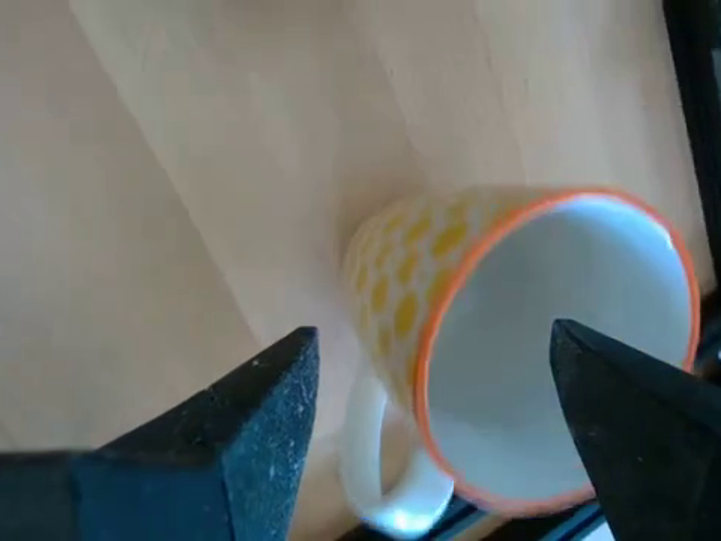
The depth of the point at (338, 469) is 22.8 centimetres.
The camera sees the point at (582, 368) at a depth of 8.7 centimetres.
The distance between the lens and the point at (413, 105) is 20.3 centimetres.
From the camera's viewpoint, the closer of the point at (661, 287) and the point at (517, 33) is the point at (661, 287).
